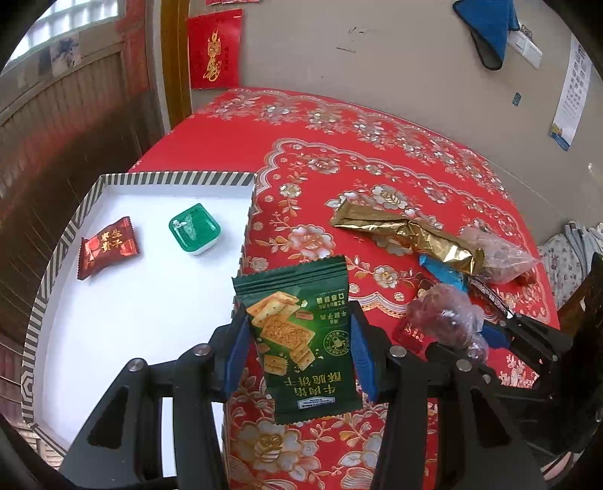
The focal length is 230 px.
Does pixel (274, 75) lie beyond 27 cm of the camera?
Yes
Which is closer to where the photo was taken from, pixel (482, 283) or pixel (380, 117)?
Pixel (482, 283)
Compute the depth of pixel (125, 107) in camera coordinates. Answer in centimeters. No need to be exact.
38 cm
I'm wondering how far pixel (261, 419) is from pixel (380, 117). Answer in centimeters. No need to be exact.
65 cm
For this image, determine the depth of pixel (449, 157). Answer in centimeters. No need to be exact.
46 cm
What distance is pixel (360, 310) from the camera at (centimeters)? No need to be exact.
11 cm
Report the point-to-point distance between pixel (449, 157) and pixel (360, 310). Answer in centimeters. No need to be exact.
55 cm
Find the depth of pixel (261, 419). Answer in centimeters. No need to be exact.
14 cm
